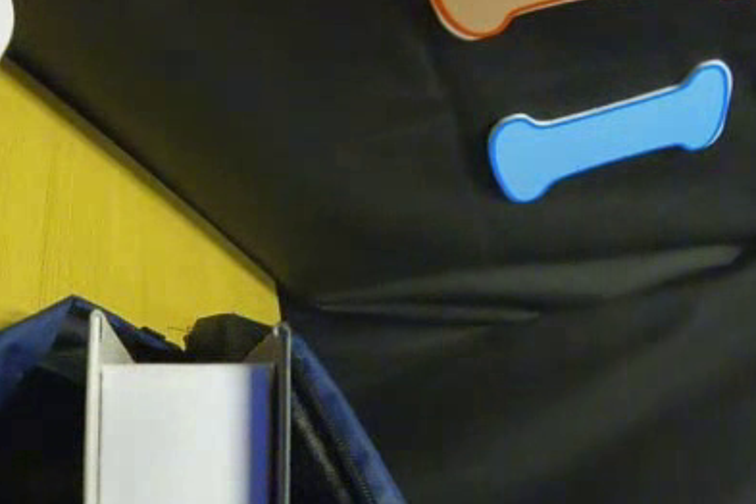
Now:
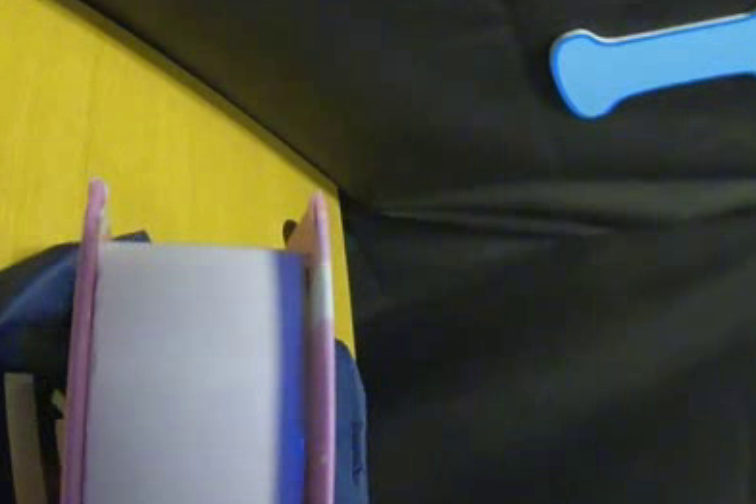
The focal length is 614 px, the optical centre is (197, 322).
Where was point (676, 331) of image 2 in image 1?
[615, 406]
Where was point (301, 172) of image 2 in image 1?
[243, 268]
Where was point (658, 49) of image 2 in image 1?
[591, 128]
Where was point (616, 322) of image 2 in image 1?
[555, 402]
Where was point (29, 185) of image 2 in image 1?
out of view
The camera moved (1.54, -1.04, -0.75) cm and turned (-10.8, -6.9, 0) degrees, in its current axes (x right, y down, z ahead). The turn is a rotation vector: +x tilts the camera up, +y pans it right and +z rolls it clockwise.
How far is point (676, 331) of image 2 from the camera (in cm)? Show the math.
Same point in image 1: (615, 406)
Lens distortion: too large to triangulate
Depth by eye ≈ 74.9 cm
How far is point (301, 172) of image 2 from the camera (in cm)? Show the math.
Same point in image 1: (243, 268)
Lens distortion: too large to triangulate
Depth by eye ≈ 73.1 cm
